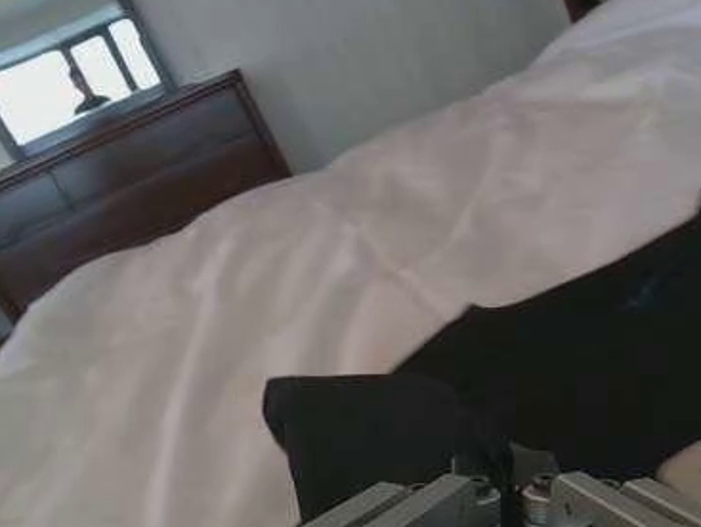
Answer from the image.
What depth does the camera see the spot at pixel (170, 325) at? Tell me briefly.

The spot at pixel (170, 325) is at a depth of 32.5 inches.

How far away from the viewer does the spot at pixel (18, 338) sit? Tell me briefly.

The spot at pixel (18, 338) has a depth from the camera of 43.0 inches.

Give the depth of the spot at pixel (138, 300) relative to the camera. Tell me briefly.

From the viewpoint of this photo, the spot at pixel (138, 300) is 41.6 inches away.

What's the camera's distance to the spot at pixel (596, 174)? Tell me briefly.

The spot at pixel (596, 174) appears at a camera distance of 24.6 inches.

